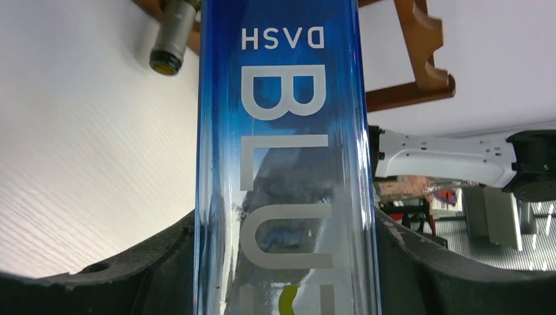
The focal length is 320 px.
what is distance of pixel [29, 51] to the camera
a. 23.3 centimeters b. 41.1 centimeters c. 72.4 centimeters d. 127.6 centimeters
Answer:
a.
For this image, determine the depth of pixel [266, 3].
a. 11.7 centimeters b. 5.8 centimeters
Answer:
a.
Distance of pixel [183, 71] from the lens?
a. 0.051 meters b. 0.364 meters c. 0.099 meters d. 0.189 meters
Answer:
b.
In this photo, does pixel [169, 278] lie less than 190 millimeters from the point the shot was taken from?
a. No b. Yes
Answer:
b.
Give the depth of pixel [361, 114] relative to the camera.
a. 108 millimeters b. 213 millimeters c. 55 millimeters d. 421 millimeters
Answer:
a.
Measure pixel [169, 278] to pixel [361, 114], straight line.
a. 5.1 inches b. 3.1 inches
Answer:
b.
